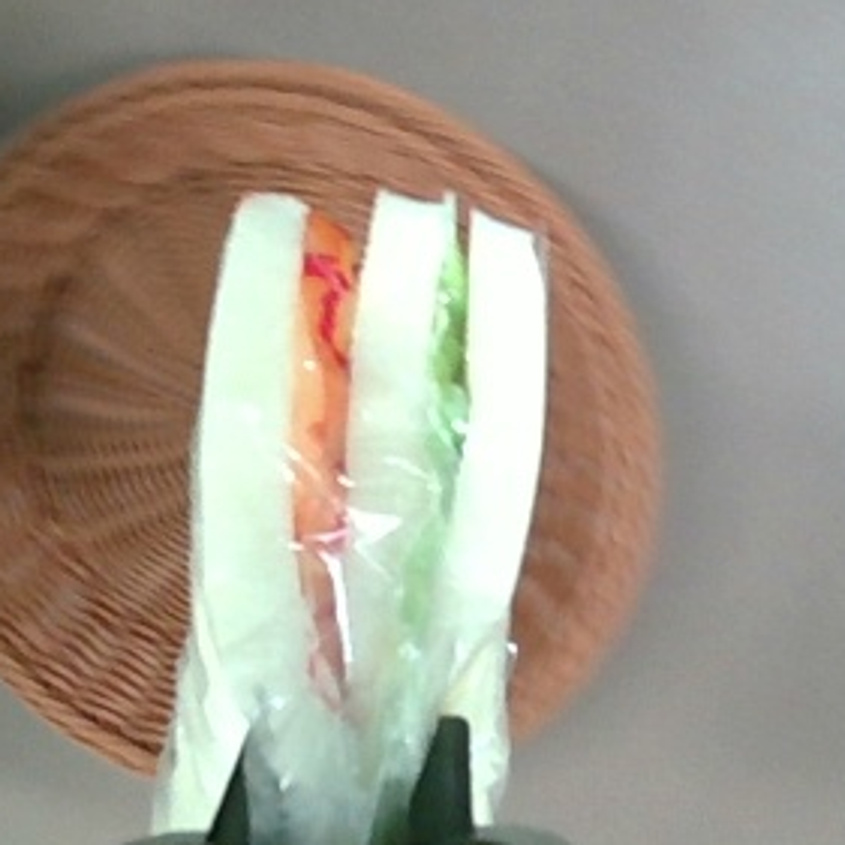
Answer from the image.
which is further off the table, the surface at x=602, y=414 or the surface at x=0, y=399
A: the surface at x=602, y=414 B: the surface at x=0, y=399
A
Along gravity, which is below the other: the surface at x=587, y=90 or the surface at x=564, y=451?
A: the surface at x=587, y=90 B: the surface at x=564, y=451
A
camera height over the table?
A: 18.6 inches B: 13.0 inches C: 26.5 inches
A
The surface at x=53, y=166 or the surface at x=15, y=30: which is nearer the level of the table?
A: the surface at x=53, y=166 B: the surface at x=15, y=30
B
